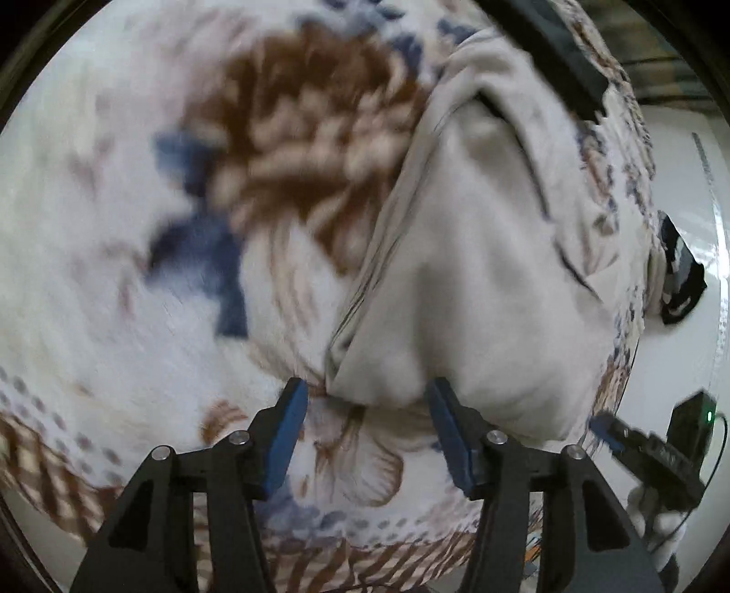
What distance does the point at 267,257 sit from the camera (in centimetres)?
11.6

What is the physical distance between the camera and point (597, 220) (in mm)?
272

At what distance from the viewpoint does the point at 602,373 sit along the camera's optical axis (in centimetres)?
35.1

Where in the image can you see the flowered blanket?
[113, 273]

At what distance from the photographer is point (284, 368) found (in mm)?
126

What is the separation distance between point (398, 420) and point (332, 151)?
15.1 centimetres

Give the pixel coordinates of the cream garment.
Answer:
(479, 273)

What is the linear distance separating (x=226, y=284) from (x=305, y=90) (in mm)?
105

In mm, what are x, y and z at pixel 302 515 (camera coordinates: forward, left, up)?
(139, 41, -131)

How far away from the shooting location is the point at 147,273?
0.09 m

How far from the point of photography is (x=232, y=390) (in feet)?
0.38

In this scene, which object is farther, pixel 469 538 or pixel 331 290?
pixel 469 538

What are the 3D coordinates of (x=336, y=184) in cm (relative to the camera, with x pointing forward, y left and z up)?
(12.4, 1.5, 6.0)

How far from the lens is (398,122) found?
0.14m

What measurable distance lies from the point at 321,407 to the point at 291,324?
0.152 ft

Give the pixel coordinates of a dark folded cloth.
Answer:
[561,59]

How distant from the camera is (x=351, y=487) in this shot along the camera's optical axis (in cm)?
15.1

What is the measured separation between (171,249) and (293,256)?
56 mm

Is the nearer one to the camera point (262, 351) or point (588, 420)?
point (262, 351)

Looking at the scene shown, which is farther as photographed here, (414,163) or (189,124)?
(414,163)
